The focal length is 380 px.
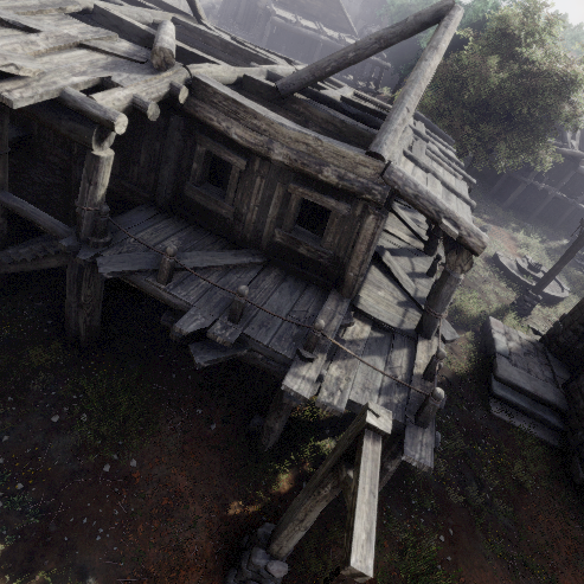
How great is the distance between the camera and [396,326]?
862 centimetres

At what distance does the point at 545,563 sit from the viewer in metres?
9.26

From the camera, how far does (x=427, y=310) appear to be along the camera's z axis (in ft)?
26.9

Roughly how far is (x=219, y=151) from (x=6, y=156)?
13.5ft

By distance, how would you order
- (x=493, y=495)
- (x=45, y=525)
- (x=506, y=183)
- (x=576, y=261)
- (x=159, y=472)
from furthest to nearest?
(x=506, y=183)
(x=576, y=261)
(x=493, y=495)
(x=159, y=472)
(x=45, y=525)

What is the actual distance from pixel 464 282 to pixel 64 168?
16.7 meters

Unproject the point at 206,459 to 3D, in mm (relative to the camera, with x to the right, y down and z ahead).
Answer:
(-1731, 3362, 8118)

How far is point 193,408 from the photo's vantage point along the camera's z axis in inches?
345

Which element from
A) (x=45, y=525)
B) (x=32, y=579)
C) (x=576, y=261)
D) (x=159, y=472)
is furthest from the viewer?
(x=576, y=261)

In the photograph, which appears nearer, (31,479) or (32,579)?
(32,579)

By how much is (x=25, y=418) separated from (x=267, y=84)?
29.6ft

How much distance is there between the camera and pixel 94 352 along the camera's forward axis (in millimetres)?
8885

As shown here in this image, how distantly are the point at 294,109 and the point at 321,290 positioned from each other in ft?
15.6

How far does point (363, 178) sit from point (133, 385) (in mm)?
6475

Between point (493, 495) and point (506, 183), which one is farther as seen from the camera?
point (506, 183)

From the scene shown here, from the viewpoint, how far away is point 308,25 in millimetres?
29051

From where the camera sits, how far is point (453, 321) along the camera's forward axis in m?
15.2

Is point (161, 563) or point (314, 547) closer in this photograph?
point (161, 563)

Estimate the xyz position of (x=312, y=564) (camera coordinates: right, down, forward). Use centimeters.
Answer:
(37, 488, 733)

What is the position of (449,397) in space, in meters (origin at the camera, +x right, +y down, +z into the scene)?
(4.93, 3.23, 12.09)

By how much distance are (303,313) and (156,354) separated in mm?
3948

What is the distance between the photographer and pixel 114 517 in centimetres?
694

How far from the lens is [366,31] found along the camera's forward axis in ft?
164
